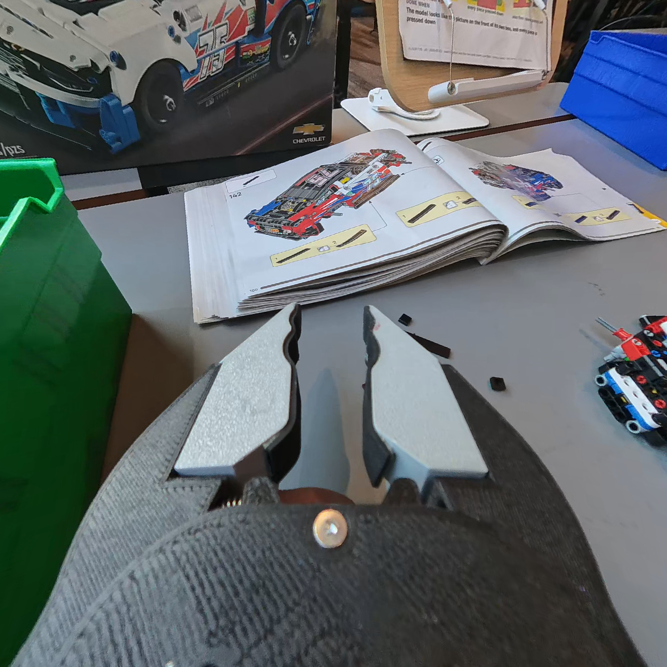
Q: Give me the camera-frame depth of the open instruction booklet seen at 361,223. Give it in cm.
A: 24.3
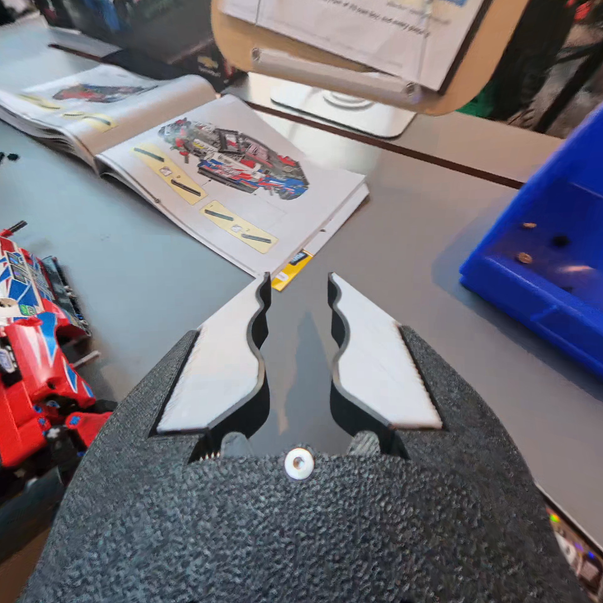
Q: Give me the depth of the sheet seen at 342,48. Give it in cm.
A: 29.1
